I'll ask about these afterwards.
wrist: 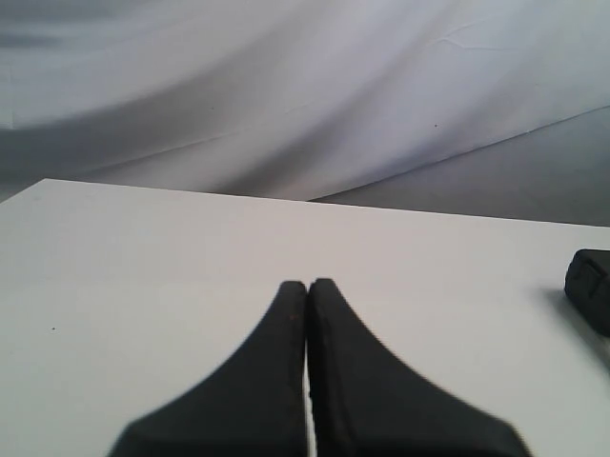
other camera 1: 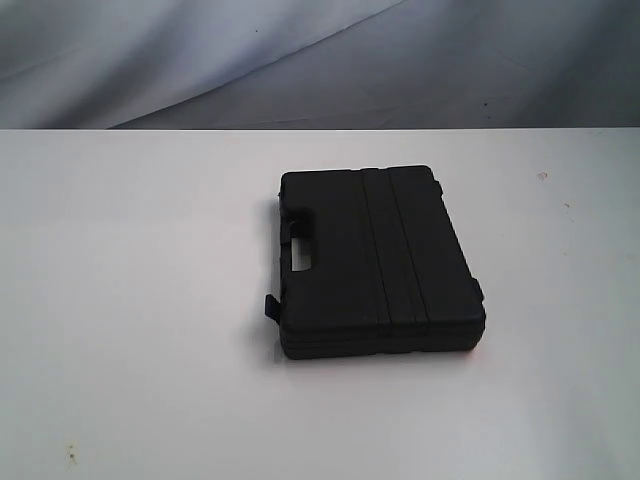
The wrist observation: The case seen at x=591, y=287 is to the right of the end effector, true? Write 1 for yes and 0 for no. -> 1
